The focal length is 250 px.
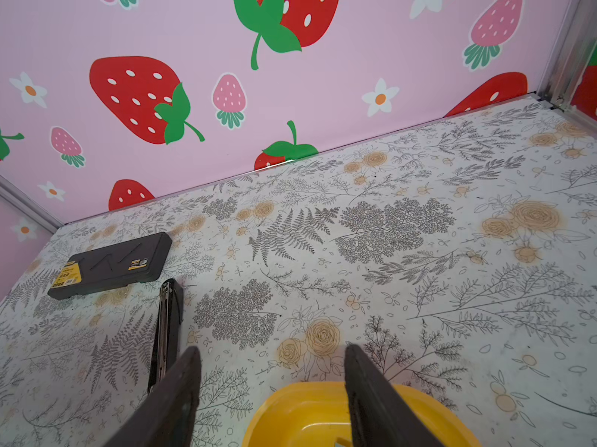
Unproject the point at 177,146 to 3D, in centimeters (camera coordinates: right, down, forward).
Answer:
(-27.5, -16.3, 53.5)

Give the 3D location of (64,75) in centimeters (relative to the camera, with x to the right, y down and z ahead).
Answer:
(-44.6, -26.5, 42.7)

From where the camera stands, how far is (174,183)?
23.74 inches

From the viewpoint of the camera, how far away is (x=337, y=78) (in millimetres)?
457

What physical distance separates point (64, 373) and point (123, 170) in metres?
0.412

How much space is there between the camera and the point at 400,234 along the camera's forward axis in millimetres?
353

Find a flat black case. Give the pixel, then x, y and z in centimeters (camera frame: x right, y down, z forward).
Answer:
(108, 267), at (-35.8, 7.7, 43.8)

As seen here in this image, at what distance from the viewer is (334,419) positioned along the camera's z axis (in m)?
0.237

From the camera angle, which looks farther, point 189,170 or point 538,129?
point 189,170

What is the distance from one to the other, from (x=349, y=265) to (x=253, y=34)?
1.241 ft

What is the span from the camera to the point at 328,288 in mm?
331

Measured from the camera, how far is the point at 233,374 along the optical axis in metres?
0.293

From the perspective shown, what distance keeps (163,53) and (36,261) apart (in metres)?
0.588

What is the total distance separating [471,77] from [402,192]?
253mm

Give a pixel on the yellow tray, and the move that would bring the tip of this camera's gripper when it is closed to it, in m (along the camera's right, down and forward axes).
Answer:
(306, 410), offset (0.016, 0.107, 0.133)

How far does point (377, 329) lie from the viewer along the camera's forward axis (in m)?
0.286

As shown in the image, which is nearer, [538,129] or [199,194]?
[538,129]

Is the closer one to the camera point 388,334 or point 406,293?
point 388,334

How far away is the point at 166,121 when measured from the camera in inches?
19.59
